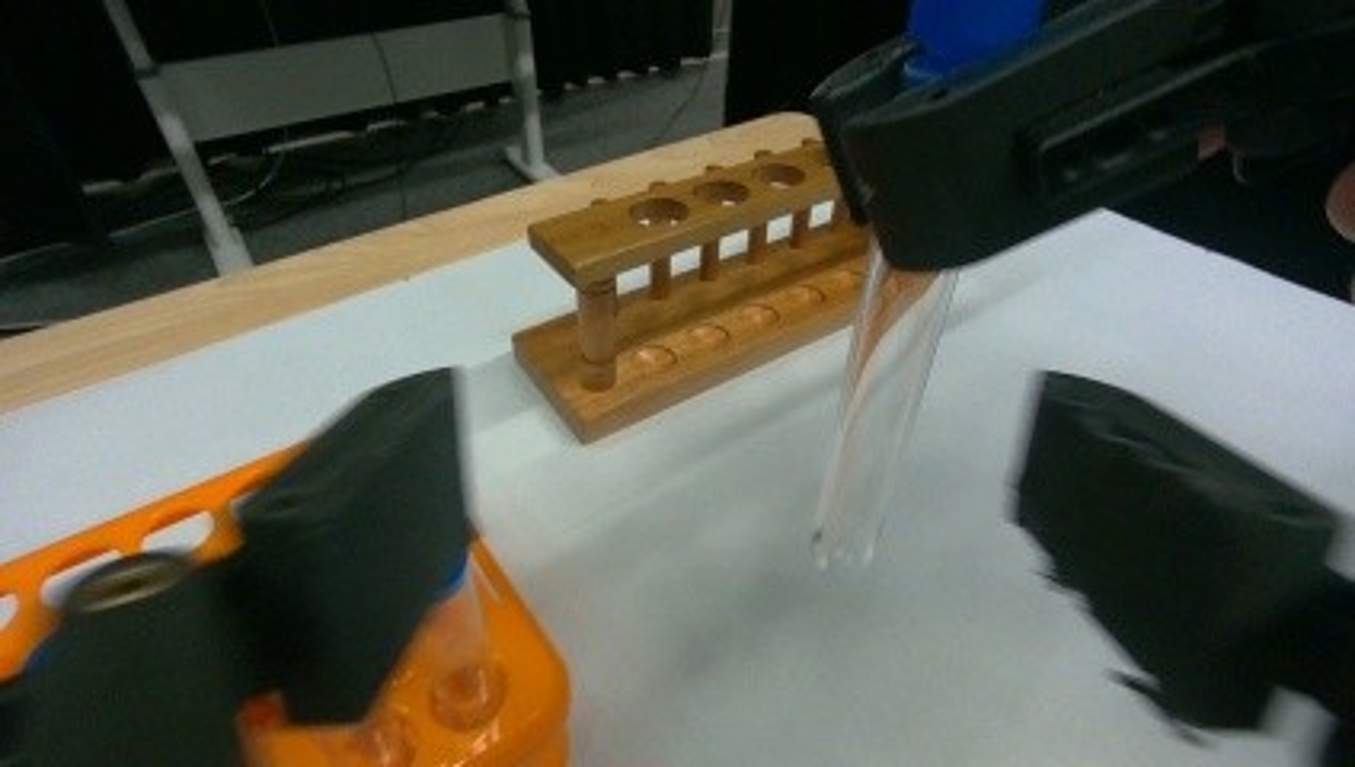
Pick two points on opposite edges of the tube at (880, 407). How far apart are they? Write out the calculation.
Real size ≈ 1.3 cm
Edge pixels: (844, 400), (916, 414)
Size in pixels = √((916 - 844)² + (414 - 400)²) = 73 px
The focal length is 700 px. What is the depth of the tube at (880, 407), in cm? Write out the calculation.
Distance from the camera = focal length × real size / size in pixels = 700 × 1.3 / 73 = 12.5 cm
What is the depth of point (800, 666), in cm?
21.8
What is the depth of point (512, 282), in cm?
37.3
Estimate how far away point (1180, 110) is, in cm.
8.2
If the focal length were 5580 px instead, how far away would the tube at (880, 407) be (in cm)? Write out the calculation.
Distance from the camera = focal length × real size / size in pixels = 5580 × 1.3 / 73 = 99.4 cm
